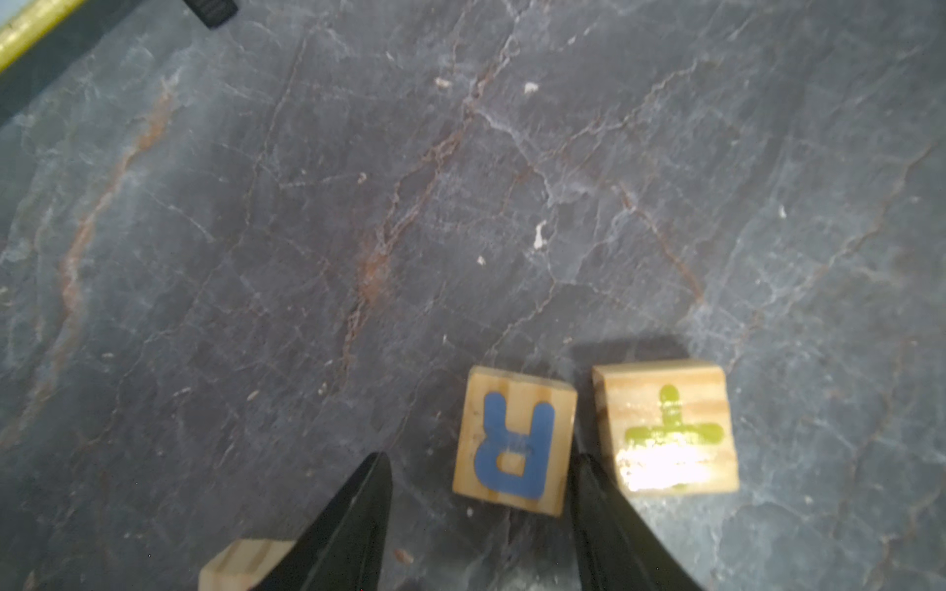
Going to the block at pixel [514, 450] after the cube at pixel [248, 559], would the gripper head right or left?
right
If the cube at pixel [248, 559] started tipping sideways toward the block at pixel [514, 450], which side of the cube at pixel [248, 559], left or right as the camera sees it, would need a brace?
right
